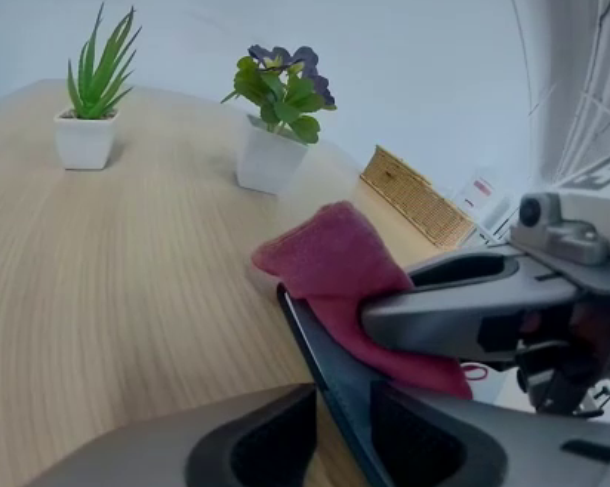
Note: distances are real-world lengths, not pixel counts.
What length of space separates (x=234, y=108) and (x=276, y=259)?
2.396 ft

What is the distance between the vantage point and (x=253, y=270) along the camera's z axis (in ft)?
0.524

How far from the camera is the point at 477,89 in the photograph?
1.083 meters

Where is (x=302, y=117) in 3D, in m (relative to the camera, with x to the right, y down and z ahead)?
(-0.004, -0.121, 0.204)

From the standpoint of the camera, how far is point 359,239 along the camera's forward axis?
0.106 meters

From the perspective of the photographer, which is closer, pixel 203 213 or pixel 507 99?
pixel 203 213

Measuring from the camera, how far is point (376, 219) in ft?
1.217

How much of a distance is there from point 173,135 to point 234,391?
344 millimetres

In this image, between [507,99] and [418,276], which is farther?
[507,99]

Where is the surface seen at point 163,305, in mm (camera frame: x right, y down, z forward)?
(-77, 31, 110)

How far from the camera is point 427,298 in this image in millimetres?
92

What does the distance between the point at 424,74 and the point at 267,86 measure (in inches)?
47.20

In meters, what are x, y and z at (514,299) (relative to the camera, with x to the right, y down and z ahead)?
(0.083, 0.021, 0.064)

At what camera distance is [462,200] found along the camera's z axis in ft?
6.305

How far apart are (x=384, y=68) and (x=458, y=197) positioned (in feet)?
5.464

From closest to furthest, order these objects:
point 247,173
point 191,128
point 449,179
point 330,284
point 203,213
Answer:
point 330,284, point 203,213, point 247,173, point 191,128, point 449,179

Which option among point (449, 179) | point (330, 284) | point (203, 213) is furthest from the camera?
point (449, 179)

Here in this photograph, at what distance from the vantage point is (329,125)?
920 mm

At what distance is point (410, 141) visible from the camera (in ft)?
3.887

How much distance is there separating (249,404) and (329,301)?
6.5cm

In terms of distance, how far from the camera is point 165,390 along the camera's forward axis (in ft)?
0.256

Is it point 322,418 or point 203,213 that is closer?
point 322,418

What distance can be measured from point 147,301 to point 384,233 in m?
0.316
